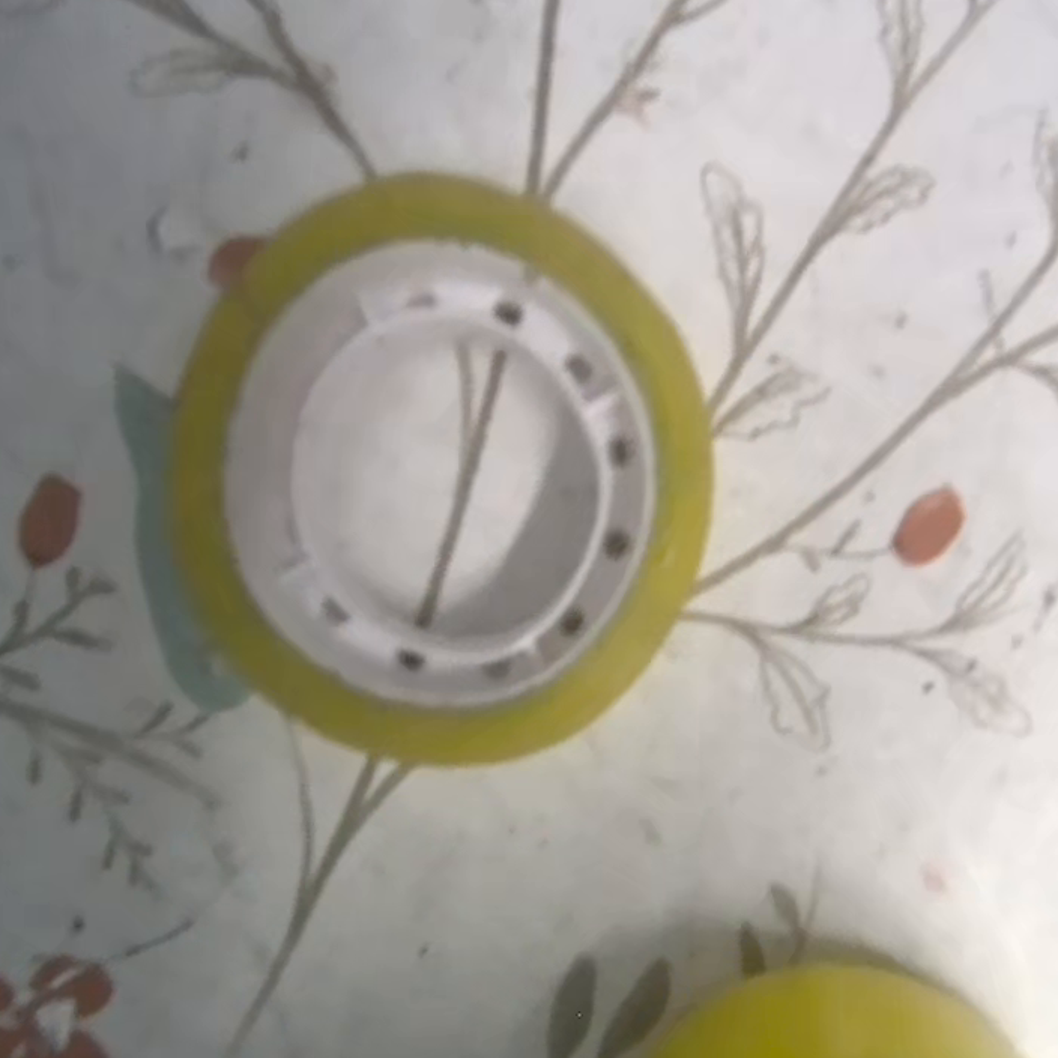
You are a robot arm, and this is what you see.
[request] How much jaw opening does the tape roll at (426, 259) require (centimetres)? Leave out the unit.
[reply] 5.2
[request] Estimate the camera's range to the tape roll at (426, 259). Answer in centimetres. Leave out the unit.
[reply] 9.7
